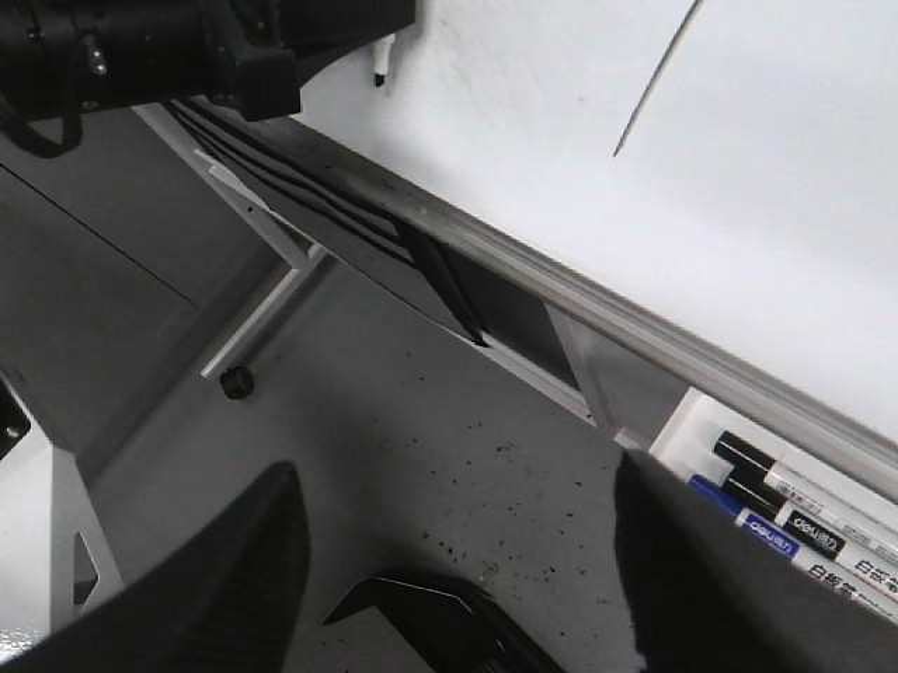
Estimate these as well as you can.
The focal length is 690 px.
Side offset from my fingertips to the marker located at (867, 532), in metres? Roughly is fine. 0.21 m to the right
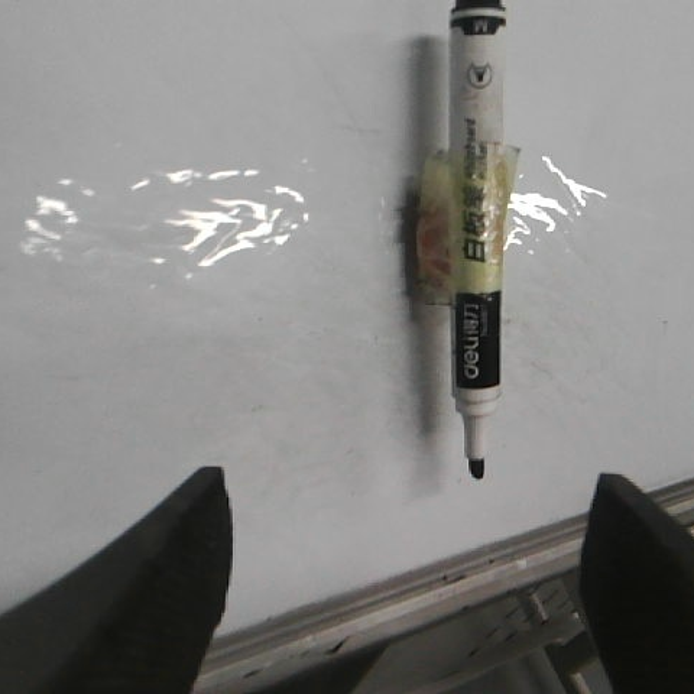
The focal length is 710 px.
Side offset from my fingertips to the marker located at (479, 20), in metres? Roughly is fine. 0.02 m to the right
